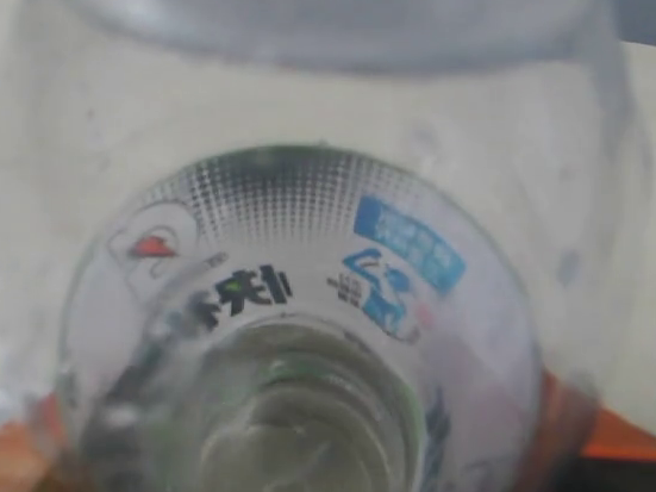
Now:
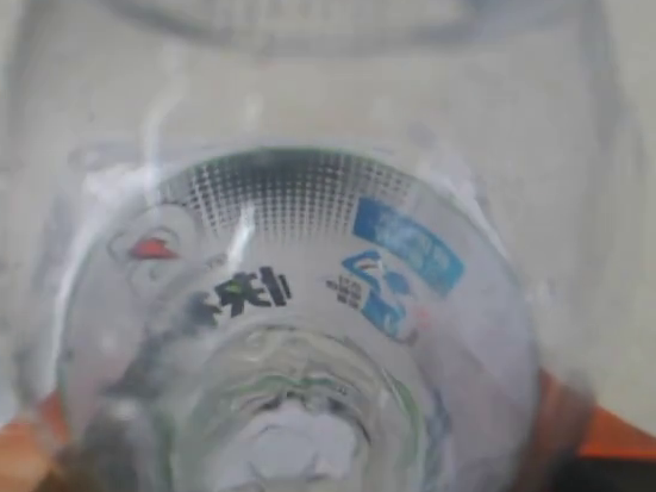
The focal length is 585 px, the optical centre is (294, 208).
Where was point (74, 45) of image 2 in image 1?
out of view
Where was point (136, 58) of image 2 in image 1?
out of view
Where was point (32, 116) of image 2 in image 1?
out of view
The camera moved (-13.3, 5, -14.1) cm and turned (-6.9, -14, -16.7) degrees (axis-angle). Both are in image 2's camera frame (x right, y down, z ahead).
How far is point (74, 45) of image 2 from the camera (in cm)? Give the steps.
Same point in image 1: out of view, so can't triangulate
Depth by eye ≈ 40.7 cm
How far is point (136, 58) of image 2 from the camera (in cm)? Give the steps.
Same point in image 1: out of view, so can't triangulate
Depth by eye ≈ 40.3 cm
